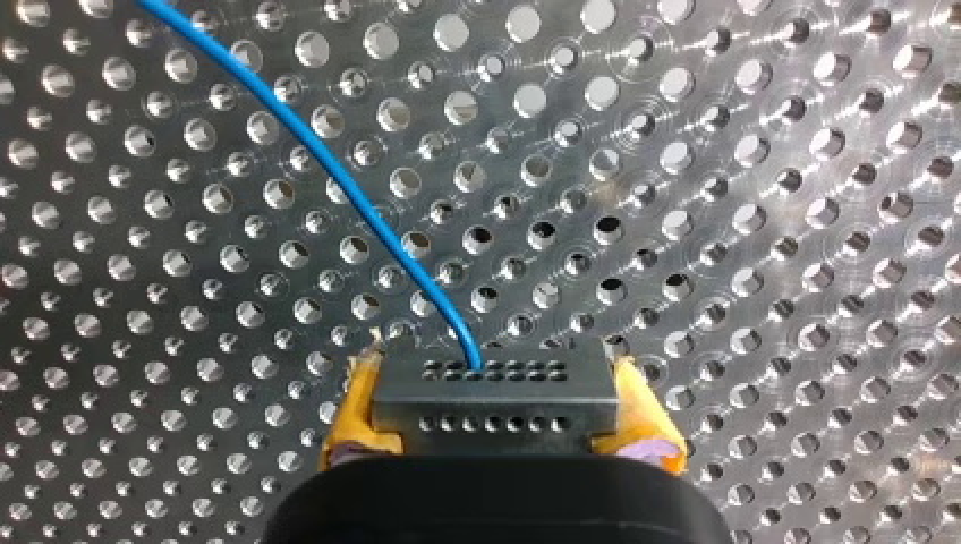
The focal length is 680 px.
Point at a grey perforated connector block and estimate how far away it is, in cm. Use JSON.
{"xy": [524, 406], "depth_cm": 11.4}
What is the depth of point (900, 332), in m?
0.21
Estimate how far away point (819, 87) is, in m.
0.18
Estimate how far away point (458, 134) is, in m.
0.20
